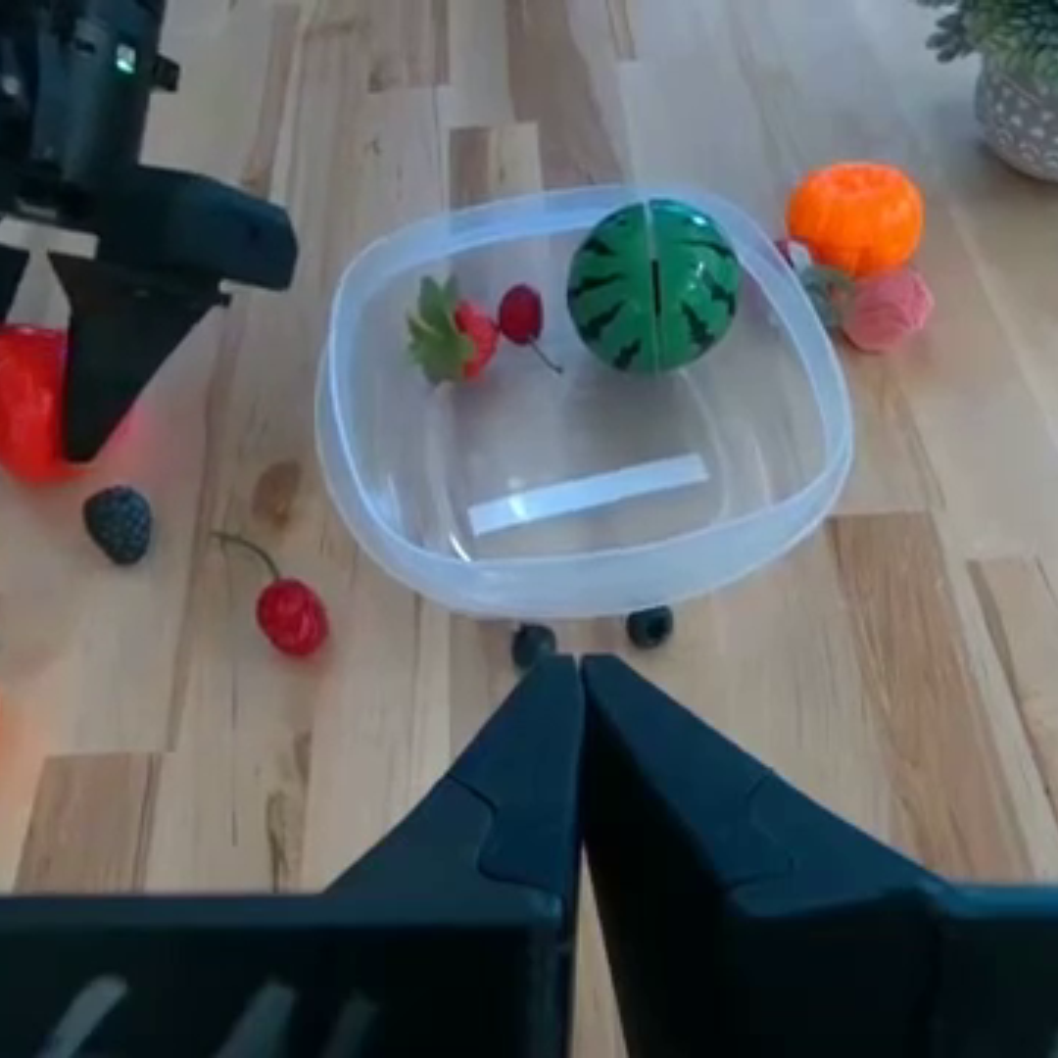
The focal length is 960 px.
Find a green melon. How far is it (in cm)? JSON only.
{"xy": [659, 280], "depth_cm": 33.3}
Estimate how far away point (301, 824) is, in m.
0.289
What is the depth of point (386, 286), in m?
0.422
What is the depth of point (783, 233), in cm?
42.7
